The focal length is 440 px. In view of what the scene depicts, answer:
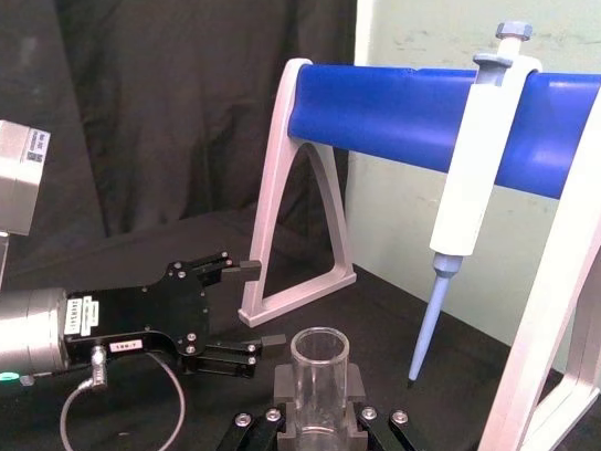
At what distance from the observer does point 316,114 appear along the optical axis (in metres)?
0.410

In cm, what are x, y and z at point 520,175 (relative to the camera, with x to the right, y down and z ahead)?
(13.4, -3.0, 26.9)

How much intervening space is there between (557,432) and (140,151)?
2.129ft

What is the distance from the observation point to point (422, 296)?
0.945 m

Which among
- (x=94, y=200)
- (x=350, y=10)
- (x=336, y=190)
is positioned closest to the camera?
(x=336, y=190)

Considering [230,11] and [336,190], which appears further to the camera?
[230,11]

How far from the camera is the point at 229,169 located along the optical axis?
0.803m

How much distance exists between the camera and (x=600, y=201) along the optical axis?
0.233 meters

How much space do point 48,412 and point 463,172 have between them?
39.1 centimetres

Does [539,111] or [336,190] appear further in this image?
[336,190]

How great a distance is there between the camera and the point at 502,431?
27.9cm

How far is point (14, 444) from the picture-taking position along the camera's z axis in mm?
340

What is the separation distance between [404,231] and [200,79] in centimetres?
51.4

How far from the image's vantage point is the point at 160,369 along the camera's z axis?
42.1 centimetres

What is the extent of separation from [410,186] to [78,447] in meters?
0.733

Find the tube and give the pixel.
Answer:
(318,365)

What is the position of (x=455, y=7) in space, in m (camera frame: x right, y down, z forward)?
(0.249, -0.351, 0.715)

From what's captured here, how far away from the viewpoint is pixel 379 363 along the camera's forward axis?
1.451ft
